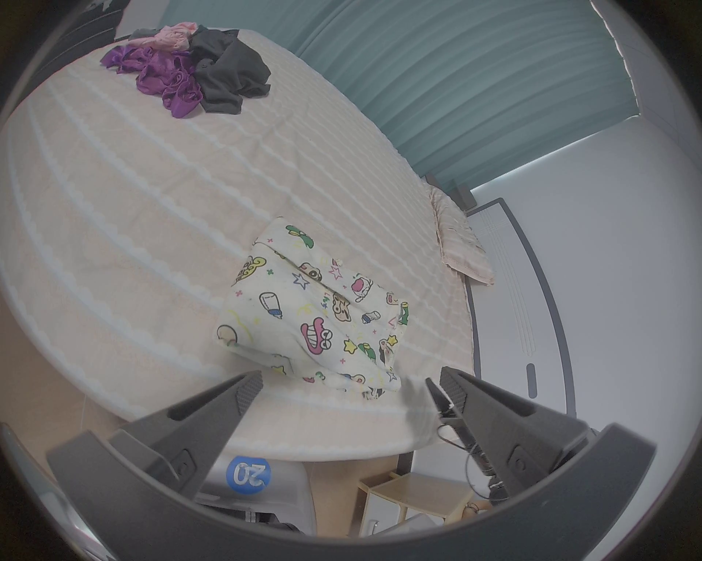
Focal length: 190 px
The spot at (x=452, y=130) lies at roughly 107.9 cm from the camera.
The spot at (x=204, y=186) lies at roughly 21.8 cm from the camera.
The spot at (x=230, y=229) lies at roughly 23.4 cm from the camera.
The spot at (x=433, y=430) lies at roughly 41.2 cm from the camera.
